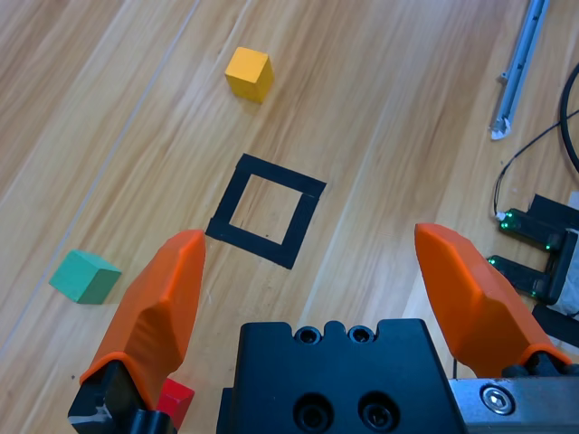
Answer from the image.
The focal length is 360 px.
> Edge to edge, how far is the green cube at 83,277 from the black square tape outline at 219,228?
10 centimetres
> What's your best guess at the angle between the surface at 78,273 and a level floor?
1°
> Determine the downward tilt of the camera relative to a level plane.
74°
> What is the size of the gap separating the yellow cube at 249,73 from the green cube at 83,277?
23 centimetres
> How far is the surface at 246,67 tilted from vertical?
89°
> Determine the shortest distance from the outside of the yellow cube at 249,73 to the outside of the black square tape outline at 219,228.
6 centimetres
